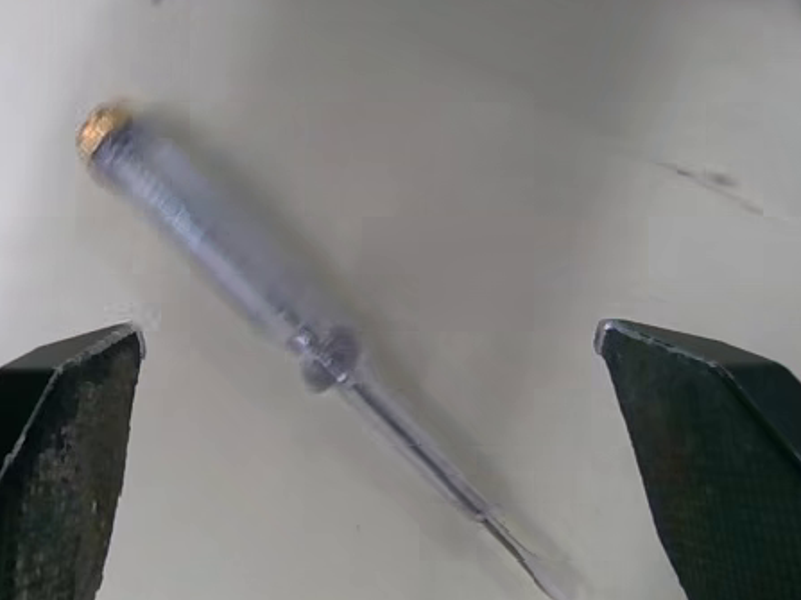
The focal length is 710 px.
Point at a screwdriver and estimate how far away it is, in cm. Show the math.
Position in the image: (128, 151)
Edge pixels: (91, 114), (542, 560)
Size in pixels = sqrt((542 - 91)^2 + (560 - 114)^2) = 634 px
Physical size ≈ 12.2 cm
Depth = focal length * physical size / size in pixels = 710 * 12.2 / 634 = 13.7 cm
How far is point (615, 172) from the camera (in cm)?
13.8
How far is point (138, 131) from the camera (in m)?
0.139
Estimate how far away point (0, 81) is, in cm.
13.9
